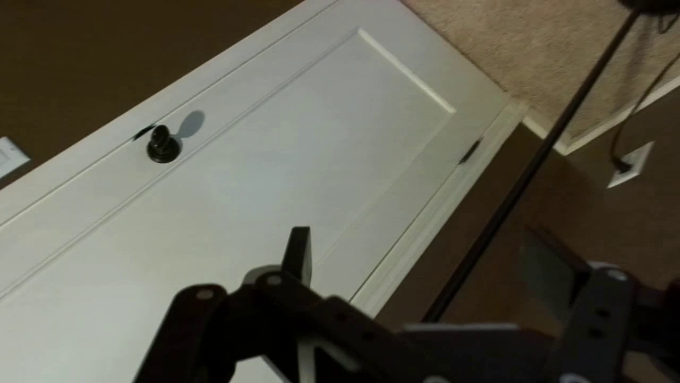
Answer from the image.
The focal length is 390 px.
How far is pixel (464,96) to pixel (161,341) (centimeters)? Looks like 120 centimeters.
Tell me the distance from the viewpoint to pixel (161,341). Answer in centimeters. It's roughly 9 centimeters from the lens.
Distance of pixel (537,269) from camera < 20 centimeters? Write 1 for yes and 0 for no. 1
